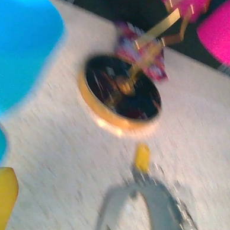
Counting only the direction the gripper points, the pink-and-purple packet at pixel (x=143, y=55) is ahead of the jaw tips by 40.4 cm.
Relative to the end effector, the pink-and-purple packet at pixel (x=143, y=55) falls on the right.
